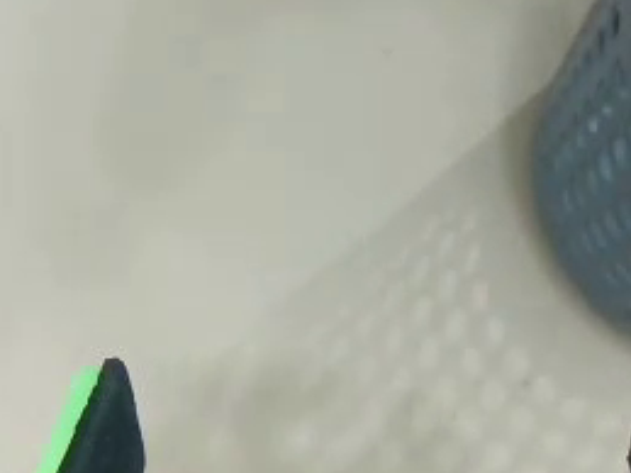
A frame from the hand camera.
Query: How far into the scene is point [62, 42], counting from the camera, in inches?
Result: 18.1 in
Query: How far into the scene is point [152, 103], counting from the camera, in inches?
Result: 18.0 in
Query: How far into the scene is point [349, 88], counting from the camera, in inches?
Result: 18.5 in
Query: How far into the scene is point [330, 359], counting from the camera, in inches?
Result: 17.3 in
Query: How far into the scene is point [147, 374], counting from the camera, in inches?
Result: 17.0 in
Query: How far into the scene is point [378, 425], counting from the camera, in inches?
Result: 17.2 in
